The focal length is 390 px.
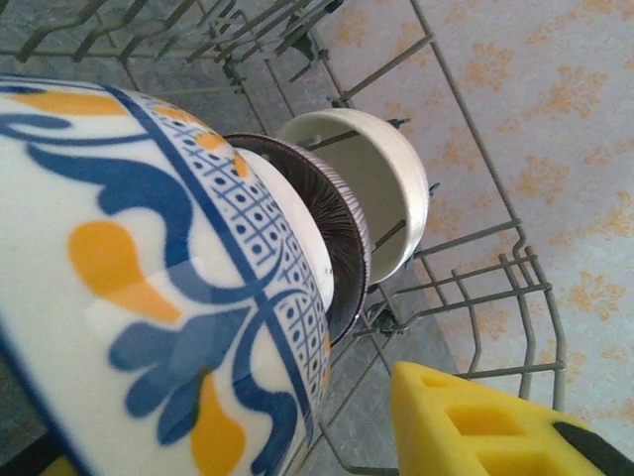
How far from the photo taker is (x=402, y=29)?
1.586 feet

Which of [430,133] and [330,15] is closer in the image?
[430,133]

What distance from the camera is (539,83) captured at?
0.416 meters

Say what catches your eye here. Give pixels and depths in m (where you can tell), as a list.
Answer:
- blue-and-yellow patterned bowl (149,288): 0.054 m
- rack (471,239)

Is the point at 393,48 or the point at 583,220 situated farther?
the point at 393,48

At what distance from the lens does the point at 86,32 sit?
0.257 metres

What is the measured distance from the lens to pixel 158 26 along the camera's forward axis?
0.305 meters

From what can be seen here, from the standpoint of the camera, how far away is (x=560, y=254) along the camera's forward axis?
44.4 centimetres

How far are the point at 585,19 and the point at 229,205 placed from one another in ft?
1.532

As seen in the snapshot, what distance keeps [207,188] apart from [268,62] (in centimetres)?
37.4

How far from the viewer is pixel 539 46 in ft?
1.339

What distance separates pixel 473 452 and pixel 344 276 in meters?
0.109

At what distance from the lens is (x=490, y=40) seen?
1.417ft

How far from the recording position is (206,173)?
0.235 feet

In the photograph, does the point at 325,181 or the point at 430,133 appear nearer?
the point at 325,181

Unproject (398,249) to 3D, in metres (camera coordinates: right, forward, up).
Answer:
(0.044, 0.222, -0.008)

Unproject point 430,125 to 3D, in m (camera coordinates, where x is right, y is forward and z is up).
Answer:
(0.140, 0.494, 0.139)

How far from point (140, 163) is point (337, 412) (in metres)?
0.278
